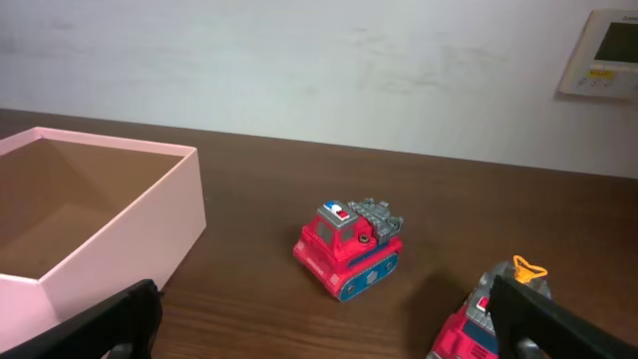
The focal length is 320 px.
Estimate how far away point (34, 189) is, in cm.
35.7
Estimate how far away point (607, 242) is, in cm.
41.0
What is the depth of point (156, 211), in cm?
27.2
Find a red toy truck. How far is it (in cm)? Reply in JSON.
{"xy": [349, 245], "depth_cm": 28.9}
